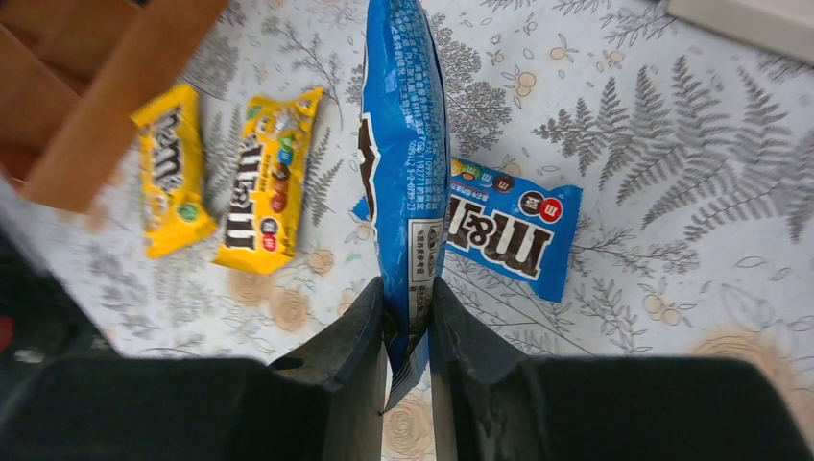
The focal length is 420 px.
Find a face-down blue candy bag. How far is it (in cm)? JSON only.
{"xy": [405, 158], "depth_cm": 11.0}
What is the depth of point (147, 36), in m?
0.317
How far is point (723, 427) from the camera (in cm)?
3.0
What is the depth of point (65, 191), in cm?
33.5
